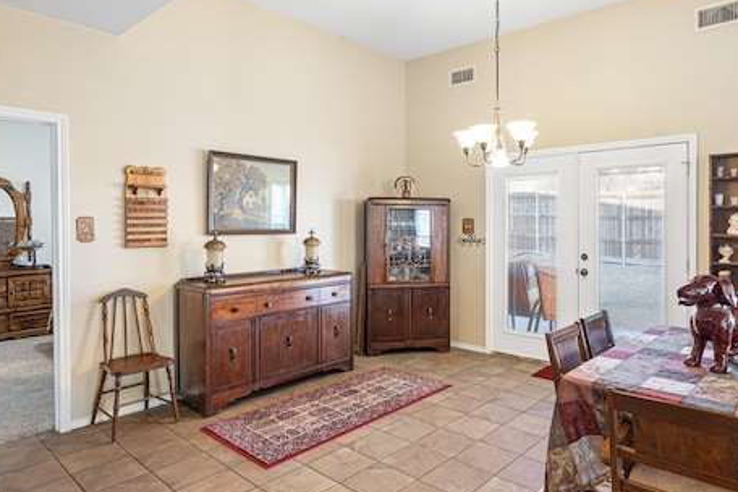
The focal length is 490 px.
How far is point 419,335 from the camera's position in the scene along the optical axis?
17.5 feet

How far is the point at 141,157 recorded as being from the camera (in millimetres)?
3916

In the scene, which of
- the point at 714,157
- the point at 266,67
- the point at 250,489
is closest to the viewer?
the point at 250,489

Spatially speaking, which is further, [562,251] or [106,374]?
[562,251]

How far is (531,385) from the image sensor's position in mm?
4216

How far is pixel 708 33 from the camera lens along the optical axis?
143 inches

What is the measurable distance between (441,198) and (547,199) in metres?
1.25

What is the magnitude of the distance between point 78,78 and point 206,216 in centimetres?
131

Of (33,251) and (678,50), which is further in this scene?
(33,251)

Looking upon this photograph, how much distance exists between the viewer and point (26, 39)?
3411 millimetres

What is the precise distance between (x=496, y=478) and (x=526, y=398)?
127 centimetres

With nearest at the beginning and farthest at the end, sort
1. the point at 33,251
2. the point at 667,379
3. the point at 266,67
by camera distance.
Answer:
the point at 667,379 → the point at 266,67 → the point at 33,251

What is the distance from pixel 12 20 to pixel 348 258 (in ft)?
11.0

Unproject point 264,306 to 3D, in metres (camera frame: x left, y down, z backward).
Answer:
(0.82, 0.48, -4.10)

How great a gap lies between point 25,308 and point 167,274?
11.9ft

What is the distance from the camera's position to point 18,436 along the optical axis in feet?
11.9

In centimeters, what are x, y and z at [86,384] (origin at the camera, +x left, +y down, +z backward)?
(197, 97, -377)

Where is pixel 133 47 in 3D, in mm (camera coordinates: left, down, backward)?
(1727, -1479, -3819)

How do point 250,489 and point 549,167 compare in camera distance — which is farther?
point 549,167

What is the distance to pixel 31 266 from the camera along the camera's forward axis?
22.5 feet

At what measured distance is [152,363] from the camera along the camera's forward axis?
144 inches

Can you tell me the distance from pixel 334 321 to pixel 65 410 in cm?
204

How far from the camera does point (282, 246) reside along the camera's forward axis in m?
4.87
